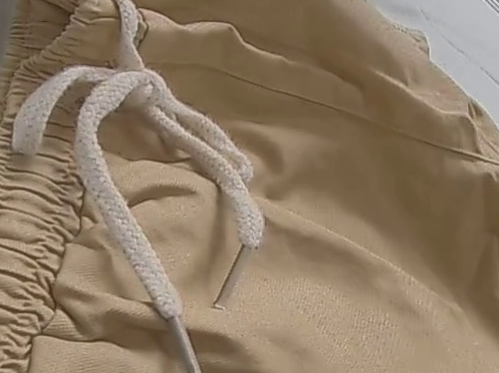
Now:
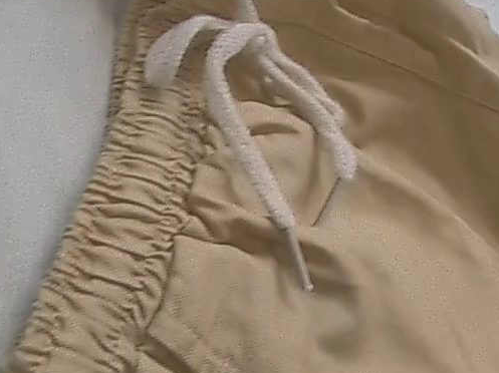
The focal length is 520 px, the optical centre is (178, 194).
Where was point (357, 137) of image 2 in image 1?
[274, 188]
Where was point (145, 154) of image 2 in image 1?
[2, 238]
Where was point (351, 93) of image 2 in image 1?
[266, 138]
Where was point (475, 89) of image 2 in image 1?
[406, 122]
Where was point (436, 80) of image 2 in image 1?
[363, 117]
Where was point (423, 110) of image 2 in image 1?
[350, 151]
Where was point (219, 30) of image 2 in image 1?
[95, 82]
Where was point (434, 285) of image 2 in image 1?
[369, 348]
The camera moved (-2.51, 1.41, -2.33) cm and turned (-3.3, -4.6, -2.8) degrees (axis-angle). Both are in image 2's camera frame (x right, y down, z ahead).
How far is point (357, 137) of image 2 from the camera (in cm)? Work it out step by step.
Same point in image 1: (274, 188)
Lens distortion: too large to triangulate
Estimated depth: about 23.1 cm
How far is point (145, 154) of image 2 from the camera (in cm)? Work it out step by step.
Same point in image 1: (2, 238)
Lens distortion: too large to triangulate
Estimated depth: about 16.0 cm
